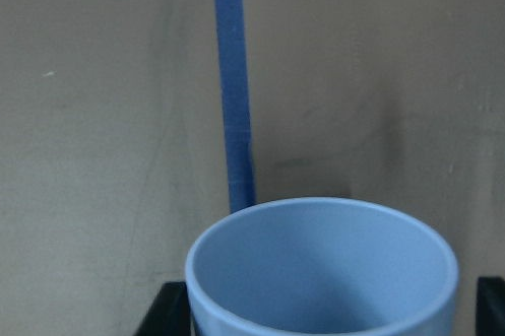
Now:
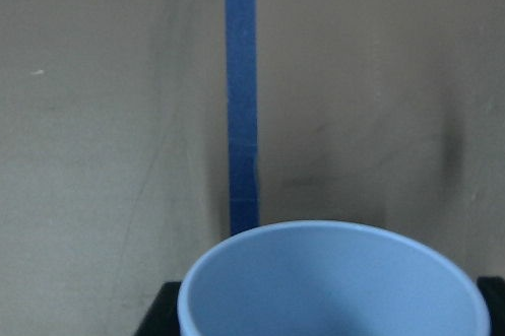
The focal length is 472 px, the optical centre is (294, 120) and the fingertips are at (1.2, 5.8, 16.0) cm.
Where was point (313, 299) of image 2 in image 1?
[307, 267]
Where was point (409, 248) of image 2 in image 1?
[392, 217]
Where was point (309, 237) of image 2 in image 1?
[303, 212]
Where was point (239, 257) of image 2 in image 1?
[239, 232]
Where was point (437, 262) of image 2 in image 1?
[417, 228]
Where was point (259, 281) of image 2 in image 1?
[257, 253]
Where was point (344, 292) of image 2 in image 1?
[335, 260]
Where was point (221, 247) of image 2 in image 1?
[222, 223]
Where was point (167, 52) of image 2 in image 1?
[164, 50]
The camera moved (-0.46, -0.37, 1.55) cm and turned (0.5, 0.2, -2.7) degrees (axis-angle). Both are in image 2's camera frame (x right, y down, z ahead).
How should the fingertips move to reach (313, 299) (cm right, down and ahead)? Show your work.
Same point in image 1: (307, 267)
Lens distortion: small
Corrected for the turn = (307, 267) rotated by (-0.5, -0.2, 2.7) degrees = (298, 272)
Parallax in y = 272 − 299 = -27 px
Pixels from centre = 272 − 120 = 152 px
Depth = (focal length × move down − pixels from centre × move ahead) ÷ parallax = (472 × (-0.37) − 152 × 1.55) ÷ (-27) = (-174.64 − 235.6) ÷ (-27) = -410.24 ÷ (-27) = 15.2 cm
Right of the camera = (x − centre x) × depth ÷ focal length = (313 − 294) × 15.2 ÷ 472 = 0.6 cm
Down from the camera = (y − centre y) × depth ÷ focal length = (299 − 120) × 15.2 ÷ 472 = 5.8 cm
Offset = (right, down, depth) − fingertips = (0.6, 5.8, 15.2) − (1.2, 5.8, 16.0) = (-0.6, 0.0, -0.8) cm
Between the fingers? yes
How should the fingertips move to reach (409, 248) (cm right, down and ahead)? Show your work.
Same point in image 1: (392, 217)
Lens distortion: small
Corrected for the turn = (392, 217) rotated by (-0.5, -0.2, 2.7) degrees = (386, 226)
Parallax in x = 386 − 409 = -23 px
Pixels from centre = 386 − 294 = 92 px
Depth = (focal length × move right − pixels from centre × move ahead) ÷ parallax = (472 × (-0.46) − 92 × 1.55) ÷ (-23) = (-217.12 − 142.6) ÷ (-23) = -359.72 ÷ (-23) = 15.6 cm
Right of the camera = (x − centre x) × depth ÷ focal length = (409 − 294) × 15.6 ÷ 472 = 3.8 cm
Down from the camera = (y − centre y) × depth ÷ focal length = (248 − 120) × 15.6 ÷ 472 = 4.2 cm
Offset = (right, down, depth) − fingertips = (3.8, 4.2, 15.6) − (1.2, 5.8, 16.0) = (2.6, -1.6, -0.4) cm
Between the fingers? maybe
